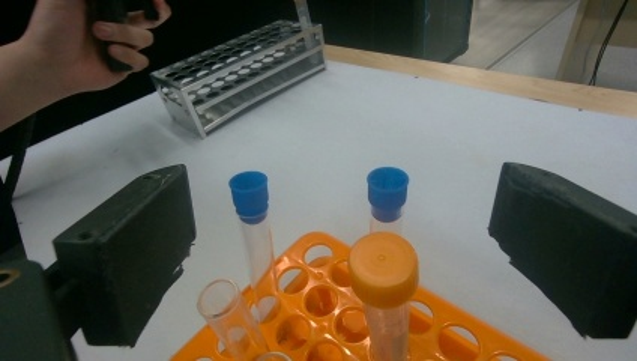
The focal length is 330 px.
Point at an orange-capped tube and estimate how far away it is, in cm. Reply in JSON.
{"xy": [383, 259], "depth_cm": 9.7}
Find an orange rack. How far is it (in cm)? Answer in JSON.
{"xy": [314, 327], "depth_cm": 16.8}
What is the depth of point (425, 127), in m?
0.375
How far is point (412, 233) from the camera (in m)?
0.263
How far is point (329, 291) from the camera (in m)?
0.185
